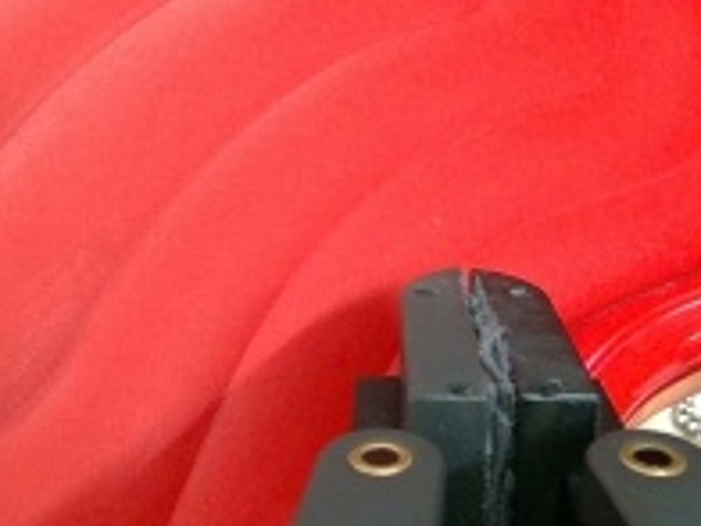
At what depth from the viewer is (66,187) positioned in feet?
0.488

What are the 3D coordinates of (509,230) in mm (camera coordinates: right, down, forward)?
(33, -6, 159)

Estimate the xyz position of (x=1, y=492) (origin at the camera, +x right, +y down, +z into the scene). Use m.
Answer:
(-0.059, 0.039, 0.132)

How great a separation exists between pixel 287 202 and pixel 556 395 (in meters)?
0.086

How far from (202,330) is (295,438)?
2.7 cm

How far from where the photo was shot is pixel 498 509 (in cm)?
8.4

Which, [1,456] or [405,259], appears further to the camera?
[405,259]

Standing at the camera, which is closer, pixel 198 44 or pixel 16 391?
pixel 16 391

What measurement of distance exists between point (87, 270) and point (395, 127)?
6.9 cm

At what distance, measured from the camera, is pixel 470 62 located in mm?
177

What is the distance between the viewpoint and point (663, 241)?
16.0cm

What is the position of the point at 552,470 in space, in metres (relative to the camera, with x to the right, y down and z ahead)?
(0.022, 0.023, 0.082)

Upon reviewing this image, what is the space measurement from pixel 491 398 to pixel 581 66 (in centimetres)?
12.2

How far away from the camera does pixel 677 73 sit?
0.600ft

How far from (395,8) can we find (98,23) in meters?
0.063

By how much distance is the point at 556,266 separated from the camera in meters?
0.156

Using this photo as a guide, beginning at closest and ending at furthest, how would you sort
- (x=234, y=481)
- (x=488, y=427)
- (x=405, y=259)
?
(x=488, y=427) → (x=234, y=481) → (x=405, y=259)

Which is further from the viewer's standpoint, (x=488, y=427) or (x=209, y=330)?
(x=209, y=330)

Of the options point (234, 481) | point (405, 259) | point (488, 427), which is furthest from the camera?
point (405, 259)

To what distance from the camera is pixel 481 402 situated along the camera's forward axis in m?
0.081

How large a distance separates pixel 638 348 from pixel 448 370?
0.053m

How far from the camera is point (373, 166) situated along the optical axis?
0.162m

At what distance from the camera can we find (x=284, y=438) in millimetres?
133
